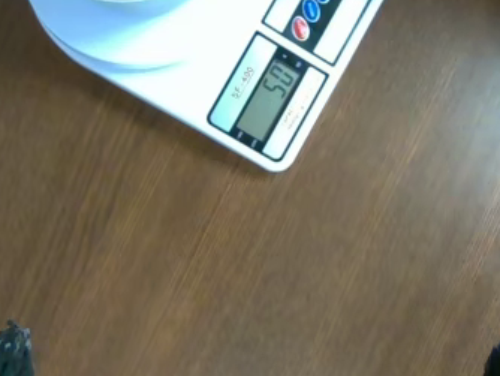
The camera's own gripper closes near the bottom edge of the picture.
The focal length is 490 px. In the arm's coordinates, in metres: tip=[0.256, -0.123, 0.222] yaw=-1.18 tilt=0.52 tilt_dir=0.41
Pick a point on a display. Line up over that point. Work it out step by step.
Display: pixel (280, 80)
Going straight down, the gripper lands at: (267, 263)
Error right in the picture ≈ 0.007 m
Error up in the picture ≈ 0.120 m
Picture right, in the arm's axes = (cos(yaw), sin(yaw)) = (cos(-1.18), sin(-1.18)) = (0.381, -0.925)
Picture up, in the arm's axes = (-sin(yaw), cos(yaw)) = (0.925, 0.381)
Move = error right × picture right + error up × picture up = 0.007 × (0.381, -0.925) + 0.120 × (0.925, 0.381) = (0.114, 0.039) m
Goal = tip + move = (0.256, -0.123) + (0.114, 0.039) = (0.370, -0.084) m
Distance to move = √(0.114² + 0.039²) = 0.120 m
Already lined up (within 0.02 m)? 0.120 ≥ 0.02, so no
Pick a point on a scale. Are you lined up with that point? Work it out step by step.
Scale: pixel (232, 60)
Going straight down, the gripper lands at: (267, 263)
Error right in the picture ≈ -0.023 m
Error up in the picture ≈ 0.131 m
Picture right, in the arm's axes = (cos(yaw), sin(yaw)) = (cos(-1.18), sin(-1.18)) = (0.381, -0.925)
Picture up, in the arm's axes = (-sin(yaw), cos(yaw)) = (0.925, 0.381)
Move = error right × picture right + error up × picture up = -0.023 × (0.381, -0.925) + 0.131 × (0.925, 0.381) = (0.112, 0.071) m
Goal = tip + move = (0.256, -0.123) + (0.112, 0.071) = (0.368, -0.052) m
Distance to move = √(0.112² + 0.071²) = 0.133 m
Lined up (within 0.02 m)? 0.133 ≥ 0.02, so no
